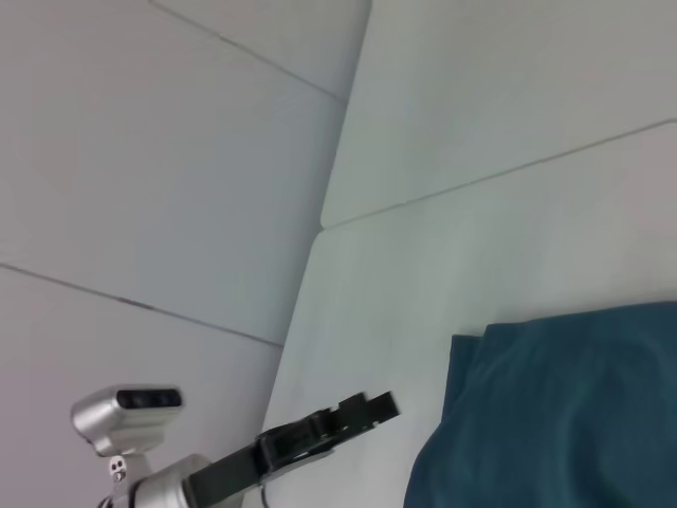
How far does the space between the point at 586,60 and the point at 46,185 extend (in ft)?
2.02

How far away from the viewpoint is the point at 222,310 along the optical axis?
0.87 metres

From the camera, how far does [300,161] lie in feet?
3.08

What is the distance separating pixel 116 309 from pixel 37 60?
31.5 centimetres

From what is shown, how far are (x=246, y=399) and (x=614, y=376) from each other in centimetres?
58.7

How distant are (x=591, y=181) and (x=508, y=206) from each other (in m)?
0.09

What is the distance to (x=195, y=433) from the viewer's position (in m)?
0.85

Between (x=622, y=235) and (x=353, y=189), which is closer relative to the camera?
(x=622, y=235)

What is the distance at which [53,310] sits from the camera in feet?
2.56

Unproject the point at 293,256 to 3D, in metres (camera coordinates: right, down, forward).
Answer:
(-0.074, -0.001, 0.926)

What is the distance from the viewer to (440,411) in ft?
1.81

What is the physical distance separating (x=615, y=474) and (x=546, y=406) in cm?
7.3

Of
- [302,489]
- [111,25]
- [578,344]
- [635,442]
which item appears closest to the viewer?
[635,442]

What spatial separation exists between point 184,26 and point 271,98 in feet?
0.48

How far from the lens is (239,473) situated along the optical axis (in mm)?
427

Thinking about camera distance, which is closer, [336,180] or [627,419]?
[627,419]

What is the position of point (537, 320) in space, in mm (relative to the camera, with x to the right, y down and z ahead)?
(143, 47, 479)

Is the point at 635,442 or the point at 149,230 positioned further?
the point at 149,230

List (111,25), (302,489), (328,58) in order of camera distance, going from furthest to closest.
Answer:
(328,58) > (111,25) > (302,489)

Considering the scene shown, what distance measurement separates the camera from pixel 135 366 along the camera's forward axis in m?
0.82

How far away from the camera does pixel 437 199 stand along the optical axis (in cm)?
66.7

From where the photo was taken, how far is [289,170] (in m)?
0.93

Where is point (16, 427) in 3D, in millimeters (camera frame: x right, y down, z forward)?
(-384, 199, 756)
